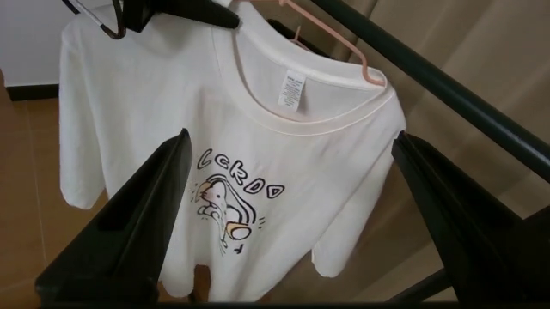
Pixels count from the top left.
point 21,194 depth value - 44.8 in
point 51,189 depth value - 47.1 in
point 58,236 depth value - 42.6 in
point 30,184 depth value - 46.4 in
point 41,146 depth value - 51.5 in
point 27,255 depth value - 39.7 in
